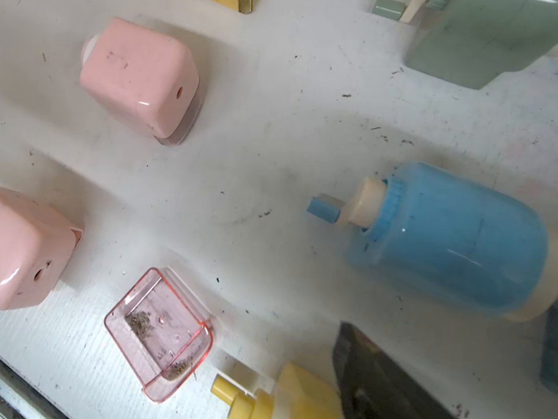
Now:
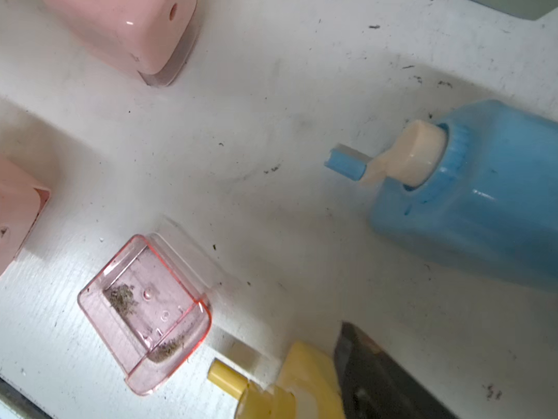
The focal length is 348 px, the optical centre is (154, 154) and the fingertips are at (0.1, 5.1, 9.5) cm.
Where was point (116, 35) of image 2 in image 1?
[136, 112]
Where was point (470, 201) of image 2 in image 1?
[400, 240]
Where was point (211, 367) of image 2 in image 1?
[214, 382]
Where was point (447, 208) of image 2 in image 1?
[386, 246]
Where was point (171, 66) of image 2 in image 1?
[181, 129]
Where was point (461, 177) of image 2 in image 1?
[394, 221]
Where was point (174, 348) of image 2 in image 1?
[184, 368]
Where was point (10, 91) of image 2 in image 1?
[51, 150]
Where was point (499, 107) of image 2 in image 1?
[419, 167]
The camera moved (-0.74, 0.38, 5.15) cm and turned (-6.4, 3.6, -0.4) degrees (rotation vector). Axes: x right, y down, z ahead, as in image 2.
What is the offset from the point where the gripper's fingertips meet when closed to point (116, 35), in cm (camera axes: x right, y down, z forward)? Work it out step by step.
Match in image 1: (136, 112)
Lens distortion: small, but non-square pixels can throw off triangulation
Depth ~ 17.4 cm
Right of the camera ~ -1.9 cm
Down from the camera ~ -5.5 cm
Offset = (right, down, depth) - fingertips = (-1.9, -5.5, 17.4) - (0.1, 5.1, 9.5) = (-2.0, -10.6, 7.9) cm
Between the fingers? no
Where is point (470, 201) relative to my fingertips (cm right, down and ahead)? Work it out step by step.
Match in image 1: (400, 240)
Lens distortion: small
With the camera's turn undone = (400, 240) rotated by (6.4, -3.6, 0.4) degrees = (364, 199)
Parallax in x = 364 - 470 = -106 px
Pixels from centre = 364 - 154 = 210 px
Depth = (focal length * move right - pixels from centre * move ahead) / parallax = (348 * (-0.74) - 210 * 5.15) / (-106) = (-257.52 - 1081.5) / (-106) = -1339.02 / (-106) = 12.6 cm
Right of the camera = (x - centre x) * depth / focal length = (470 - 154) * 12.6 / 348 = 11.4 cm
Down from the camera = (y - centre y) * depth / focal length = (201 - 154) * 12.6 / 348 = 1.7 cm
Offset = (right, down, depth) - fingertips = (11.4, 1.7, 12.6) - (0.1, 5.1, 9.5) = (11.3, -3.4, 3.1) cm
Between the fingers? no
